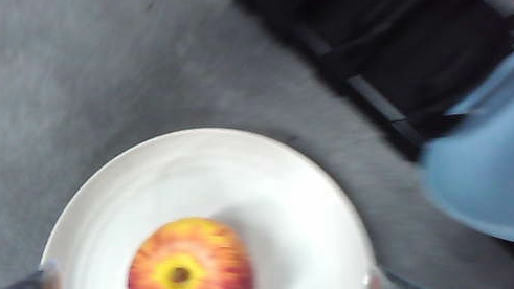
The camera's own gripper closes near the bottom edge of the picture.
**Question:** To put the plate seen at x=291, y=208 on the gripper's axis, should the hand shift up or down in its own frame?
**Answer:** Move the gripper down.

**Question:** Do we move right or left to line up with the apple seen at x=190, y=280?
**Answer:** My answer: left.

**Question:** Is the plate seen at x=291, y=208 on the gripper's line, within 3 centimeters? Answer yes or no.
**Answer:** No.

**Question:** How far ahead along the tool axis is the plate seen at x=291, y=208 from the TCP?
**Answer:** 15.9 centimeters or so.

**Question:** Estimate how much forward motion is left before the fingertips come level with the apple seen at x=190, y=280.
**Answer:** The apple seen at x=190, y=280 is 9.0 centimeters ahead.

